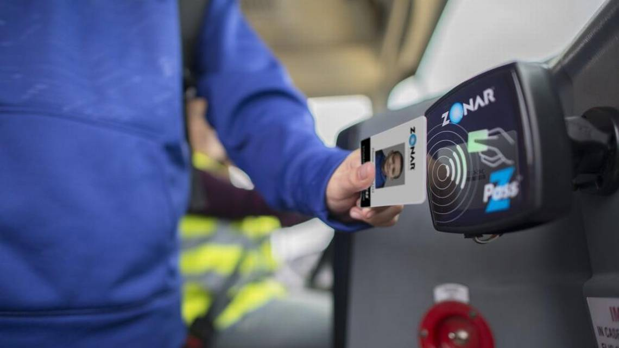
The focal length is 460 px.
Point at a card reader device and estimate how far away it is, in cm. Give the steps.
Location: (498, 153)
Opposite edges: (476, 234), (522, 62)
Size in the image = √((522 - 476)² + (234 - 62)²) = 178 px
True size ≈ 10.2 cm
Distance from the camera = focal length · true size / size in the image = 460 · 10.2 / 178 = 26.4 cm
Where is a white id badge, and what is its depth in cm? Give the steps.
Location: (397, 164)
Opposite edges: (386, 205), (409, 120)
Size in the image = √((409 - 386)² + (205 - 120)²) = 88 px
True size ≈ 6.0 cm
Distance from the camera = focal length · true size / size in the image = 460 · 6.0 / 88 = 31.4 cm
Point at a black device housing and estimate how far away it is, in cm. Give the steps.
Location: (535, 148)
Opposite edges: (516, 229), (535, 64)
Size in the image = √((535 - 516)² + (229 - 64)²) = 166 px
True size ≈ 9.0 cm
Distance from the camera = focal length · true size / size in the image = 460 · 9.0 / 166 = 24.9 cm
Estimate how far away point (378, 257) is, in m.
0.453
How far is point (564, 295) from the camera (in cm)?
35.3
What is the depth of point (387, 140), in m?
0.333
